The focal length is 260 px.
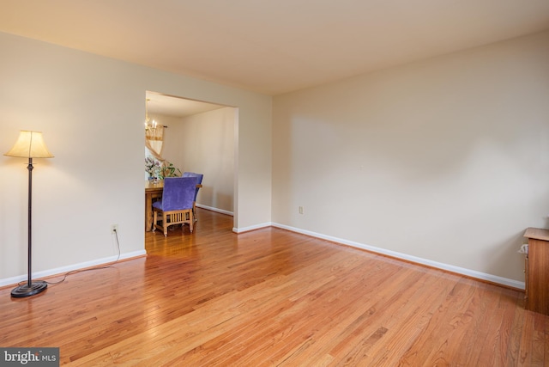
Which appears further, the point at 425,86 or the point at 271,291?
the point at 425,86

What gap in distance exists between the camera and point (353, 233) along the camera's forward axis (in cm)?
392

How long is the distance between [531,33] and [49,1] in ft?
13.7

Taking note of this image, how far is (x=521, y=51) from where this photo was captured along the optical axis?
255cm

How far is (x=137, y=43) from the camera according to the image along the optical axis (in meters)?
2.75

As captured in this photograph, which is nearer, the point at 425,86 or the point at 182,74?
the point at 425,86

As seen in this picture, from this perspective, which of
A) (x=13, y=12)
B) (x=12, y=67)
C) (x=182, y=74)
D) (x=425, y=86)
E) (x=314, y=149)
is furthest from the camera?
(x=314, y=149)

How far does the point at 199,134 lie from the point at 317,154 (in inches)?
153

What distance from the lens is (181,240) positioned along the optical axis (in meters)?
4.20

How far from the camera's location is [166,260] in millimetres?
3322

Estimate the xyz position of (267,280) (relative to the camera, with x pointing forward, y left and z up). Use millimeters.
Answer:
(2783, 77, -1024)

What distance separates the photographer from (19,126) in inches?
104

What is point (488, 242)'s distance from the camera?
109 inches

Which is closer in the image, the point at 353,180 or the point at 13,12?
the point at 13,12

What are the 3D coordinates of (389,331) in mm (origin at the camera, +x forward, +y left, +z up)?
(1959, -852, -1097)

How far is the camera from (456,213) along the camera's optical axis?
2963 mm

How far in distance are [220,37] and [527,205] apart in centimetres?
342

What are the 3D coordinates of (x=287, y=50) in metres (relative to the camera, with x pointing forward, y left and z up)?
(2.91, -0.15, 1.47)

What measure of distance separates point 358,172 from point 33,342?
12.2 feet

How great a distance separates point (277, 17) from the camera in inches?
88.3

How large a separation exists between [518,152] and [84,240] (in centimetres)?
471

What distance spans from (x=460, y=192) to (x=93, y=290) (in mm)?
3937

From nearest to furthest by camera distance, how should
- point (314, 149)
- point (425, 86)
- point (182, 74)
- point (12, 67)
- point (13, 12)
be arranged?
1. point (13, 12)
2. point (12, 67)
3. point (425, 86)
4. point (182, 74)
5. point (314, 149)
